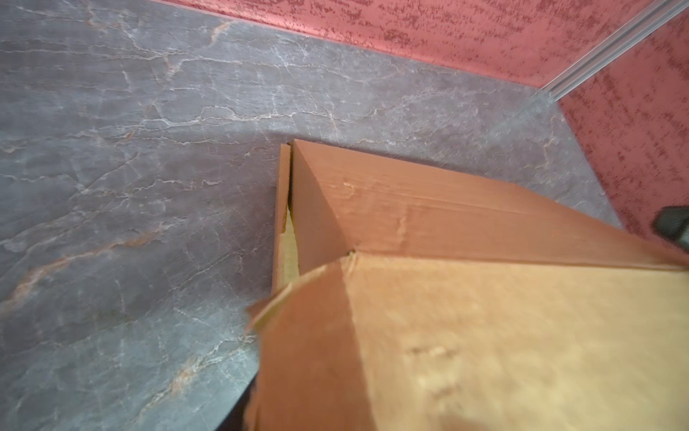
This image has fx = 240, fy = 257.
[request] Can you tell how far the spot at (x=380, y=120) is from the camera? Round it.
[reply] 33 centimeters.
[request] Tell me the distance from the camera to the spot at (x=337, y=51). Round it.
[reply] 34 centimeters.
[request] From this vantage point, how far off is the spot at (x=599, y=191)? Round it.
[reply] 48 centimeters.
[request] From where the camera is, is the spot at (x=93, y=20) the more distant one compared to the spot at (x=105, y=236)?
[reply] Yes.
